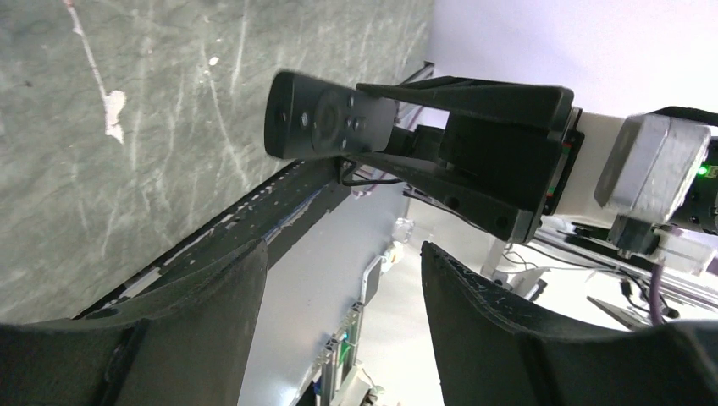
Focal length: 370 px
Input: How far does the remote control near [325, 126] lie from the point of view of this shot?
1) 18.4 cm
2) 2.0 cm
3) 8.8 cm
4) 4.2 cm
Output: 1) 18.4 cm
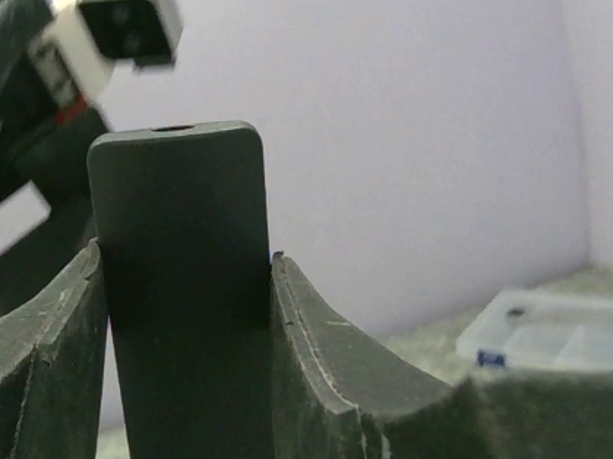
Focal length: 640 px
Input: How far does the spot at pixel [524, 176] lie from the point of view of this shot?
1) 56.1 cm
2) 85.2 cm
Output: 2) 85.2 cm
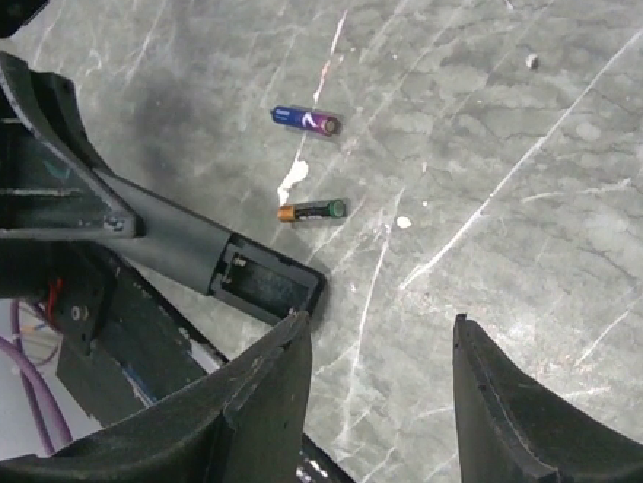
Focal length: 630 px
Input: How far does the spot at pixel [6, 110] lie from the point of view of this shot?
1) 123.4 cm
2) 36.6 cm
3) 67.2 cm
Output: 2) 36.6 cm
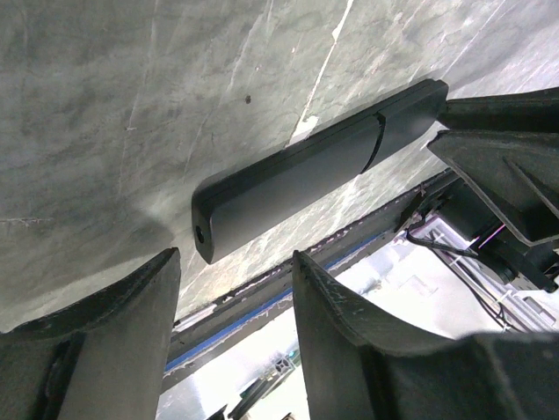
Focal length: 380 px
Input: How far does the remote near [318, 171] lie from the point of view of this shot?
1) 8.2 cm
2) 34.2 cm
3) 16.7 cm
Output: 3) 16.7 cm
